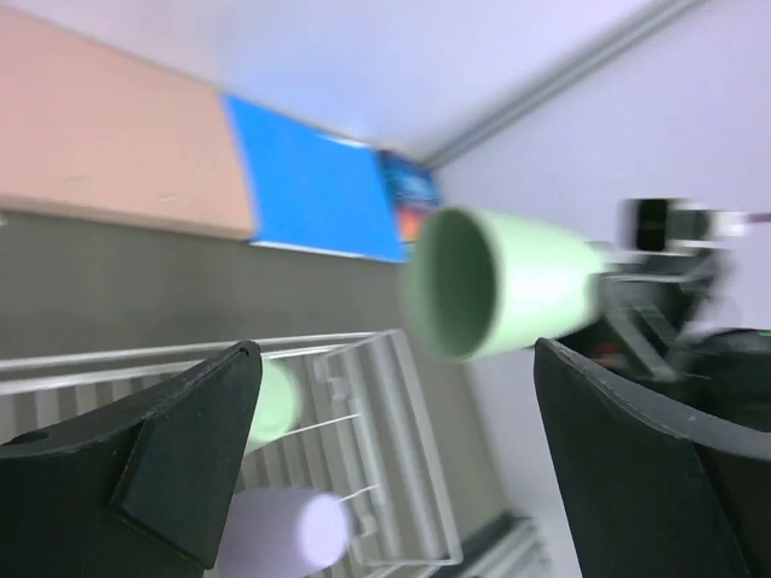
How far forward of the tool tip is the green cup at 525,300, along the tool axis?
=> Something like 5.5 cm.
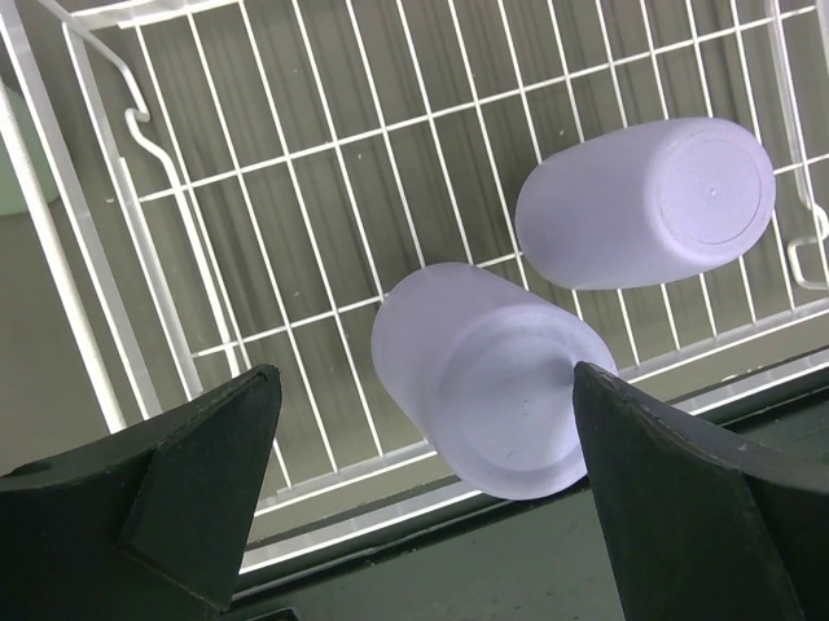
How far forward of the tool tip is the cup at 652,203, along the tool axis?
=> Something like 6.1 cm.
